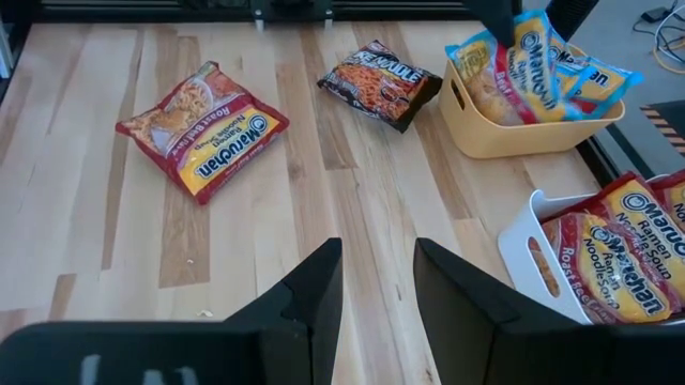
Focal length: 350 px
To place the yellow-and-blue noodle packet at (507,75) at the red-orange Maruchan packet at (210,126), which direction across the image would it travel, left or right?
left

Should the gripper move down or up in the image to stay away from the yellow-and-blue noodle packet at (507,75)?
down

Say the robot moves its gripper 20 centimetres forward in the direction it's pointing. Would the fingertips end up past where they'd be level with the yellow-and-blue noodle packet at (507,75)? Yes or no?
no

